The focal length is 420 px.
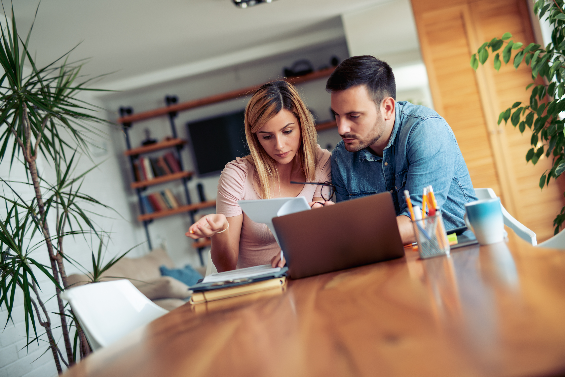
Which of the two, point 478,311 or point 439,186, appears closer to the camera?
point 478,311

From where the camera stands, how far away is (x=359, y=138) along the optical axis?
56.2 inches

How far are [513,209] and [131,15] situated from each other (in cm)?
357

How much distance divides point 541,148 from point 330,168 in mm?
1118

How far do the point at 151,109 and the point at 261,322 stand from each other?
16.4ft

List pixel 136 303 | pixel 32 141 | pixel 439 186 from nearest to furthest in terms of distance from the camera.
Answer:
pixel 136 303 → pixel 439 186 → pixel 32 141

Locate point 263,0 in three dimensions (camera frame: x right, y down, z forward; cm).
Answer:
(-16, -153, 338)

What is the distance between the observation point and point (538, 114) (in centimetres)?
194

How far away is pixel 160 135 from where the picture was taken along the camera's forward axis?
525cm

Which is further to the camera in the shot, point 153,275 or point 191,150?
point 191,150

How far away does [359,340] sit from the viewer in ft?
1.58

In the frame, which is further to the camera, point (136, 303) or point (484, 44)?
point (484, 44)

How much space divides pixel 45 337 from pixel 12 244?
1318 mm

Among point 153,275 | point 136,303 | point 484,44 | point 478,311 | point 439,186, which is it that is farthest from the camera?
point 153,275

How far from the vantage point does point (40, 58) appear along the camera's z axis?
372 centimetres

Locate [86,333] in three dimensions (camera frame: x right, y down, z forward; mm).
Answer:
(-429, 318, 914)

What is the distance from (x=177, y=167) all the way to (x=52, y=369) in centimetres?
270

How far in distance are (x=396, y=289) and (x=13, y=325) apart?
247 centimetres

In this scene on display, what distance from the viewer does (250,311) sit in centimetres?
76

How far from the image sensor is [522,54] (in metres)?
2.00

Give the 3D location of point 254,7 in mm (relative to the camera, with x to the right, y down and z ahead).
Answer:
(-241, -1537, 3547)

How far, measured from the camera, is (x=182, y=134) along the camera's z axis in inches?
205

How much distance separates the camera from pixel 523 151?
143 inches
